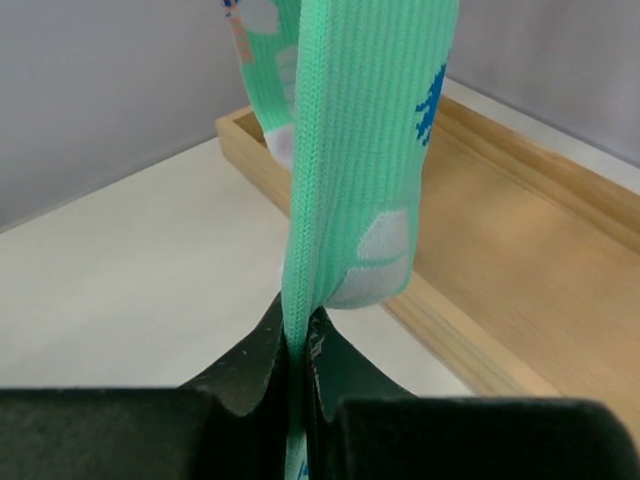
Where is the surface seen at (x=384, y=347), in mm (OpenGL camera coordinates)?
(53, -88, -389)

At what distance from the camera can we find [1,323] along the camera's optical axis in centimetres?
42.2

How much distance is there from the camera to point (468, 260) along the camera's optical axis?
0.44m

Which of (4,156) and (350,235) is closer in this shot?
(350,235)

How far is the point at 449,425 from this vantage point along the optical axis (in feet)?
0.11

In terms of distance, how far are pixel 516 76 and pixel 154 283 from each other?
53.3 cm

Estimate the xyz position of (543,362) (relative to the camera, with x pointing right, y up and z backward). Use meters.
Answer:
(0.174, -0.095, -0.368)

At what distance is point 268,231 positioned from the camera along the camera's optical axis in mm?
489

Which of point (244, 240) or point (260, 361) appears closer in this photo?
point (260, 361)

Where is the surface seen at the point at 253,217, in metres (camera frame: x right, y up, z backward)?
(-0.072, 0.025, -0.505)

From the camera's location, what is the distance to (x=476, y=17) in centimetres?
64.5

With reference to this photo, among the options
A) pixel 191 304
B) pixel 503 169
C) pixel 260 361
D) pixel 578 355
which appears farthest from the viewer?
pixel 503 169

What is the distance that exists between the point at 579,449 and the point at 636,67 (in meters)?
0.62

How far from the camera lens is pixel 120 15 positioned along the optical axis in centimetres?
53.5

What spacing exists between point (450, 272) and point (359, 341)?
110 mm

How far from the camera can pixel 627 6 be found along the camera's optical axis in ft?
1.64

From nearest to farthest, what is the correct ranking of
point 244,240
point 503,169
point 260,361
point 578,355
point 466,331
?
point 260,361, point 466,331, point 578,355, point 244,240, point 503,169

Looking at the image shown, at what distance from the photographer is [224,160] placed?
1.898 feet

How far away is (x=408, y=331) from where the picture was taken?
1.304ft

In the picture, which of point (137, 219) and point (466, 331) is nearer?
point (466, 331)

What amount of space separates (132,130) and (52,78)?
116 millimetres

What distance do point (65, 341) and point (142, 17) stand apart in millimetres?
382
